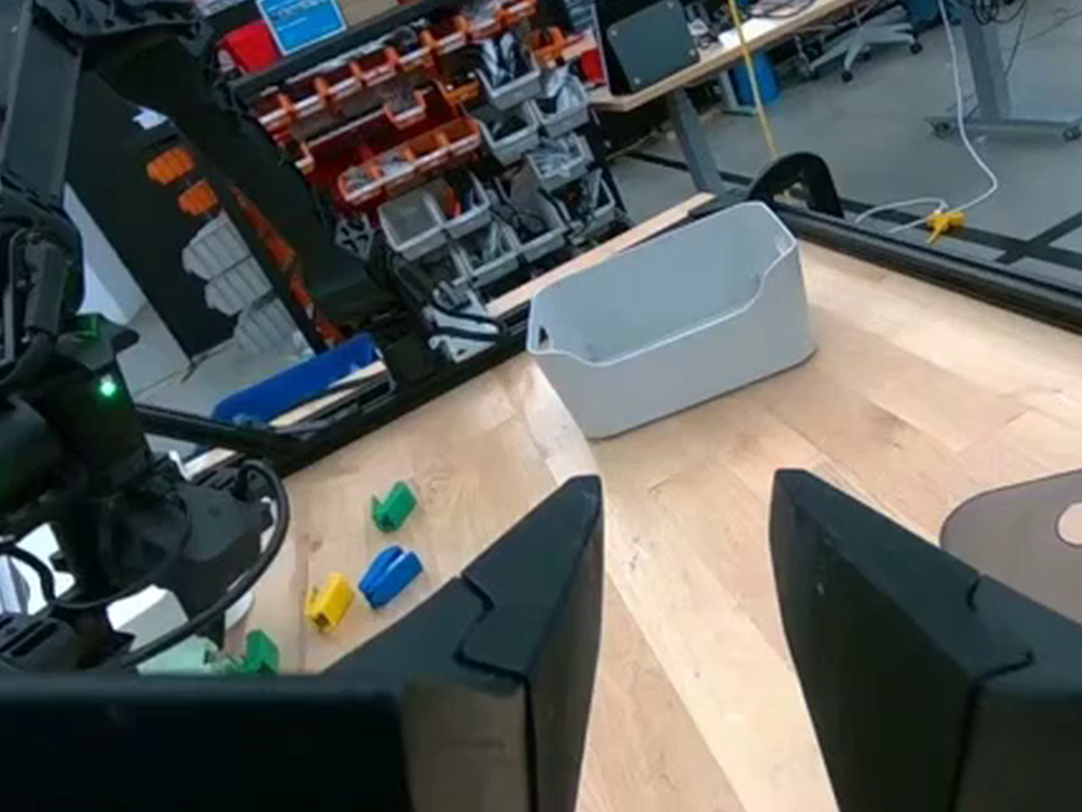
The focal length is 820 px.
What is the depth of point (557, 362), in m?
0.55
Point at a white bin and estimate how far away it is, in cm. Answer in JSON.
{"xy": [706, 282], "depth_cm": 65.9}
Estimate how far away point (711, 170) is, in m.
2.75
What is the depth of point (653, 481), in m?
0.51
